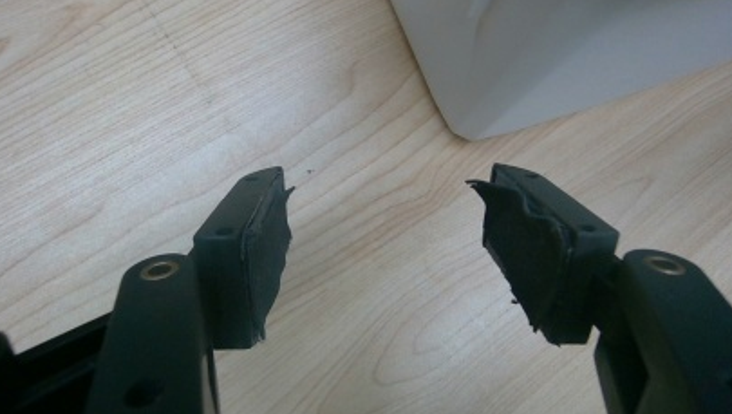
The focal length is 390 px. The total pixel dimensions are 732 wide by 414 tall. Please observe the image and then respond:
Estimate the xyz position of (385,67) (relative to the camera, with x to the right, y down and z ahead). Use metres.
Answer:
(0.011, -0.076, 0.214)

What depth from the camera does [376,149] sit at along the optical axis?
203 millimetres

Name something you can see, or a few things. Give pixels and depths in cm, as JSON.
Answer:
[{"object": "box", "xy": [557, 51], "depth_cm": 12.1}]

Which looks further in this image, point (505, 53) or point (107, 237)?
point (107, 237)

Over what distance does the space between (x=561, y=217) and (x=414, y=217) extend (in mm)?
117

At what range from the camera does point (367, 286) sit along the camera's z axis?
18.8 cm

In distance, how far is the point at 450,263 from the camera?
0.639ft

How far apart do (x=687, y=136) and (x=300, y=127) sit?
0.22 m

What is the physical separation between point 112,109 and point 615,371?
220 millimetres

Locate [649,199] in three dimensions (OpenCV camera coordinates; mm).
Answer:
(155, -4, 215)

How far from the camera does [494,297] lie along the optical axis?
0.635 ft

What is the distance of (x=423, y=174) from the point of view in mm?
203

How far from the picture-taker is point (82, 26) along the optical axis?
196 mm

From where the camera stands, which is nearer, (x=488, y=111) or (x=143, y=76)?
(x=488, y=111)

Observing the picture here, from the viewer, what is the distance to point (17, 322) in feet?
0.54

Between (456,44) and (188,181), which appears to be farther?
(188,181)

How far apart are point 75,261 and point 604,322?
0.20 meters

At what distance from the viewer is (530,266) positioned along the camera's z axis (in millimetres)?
91
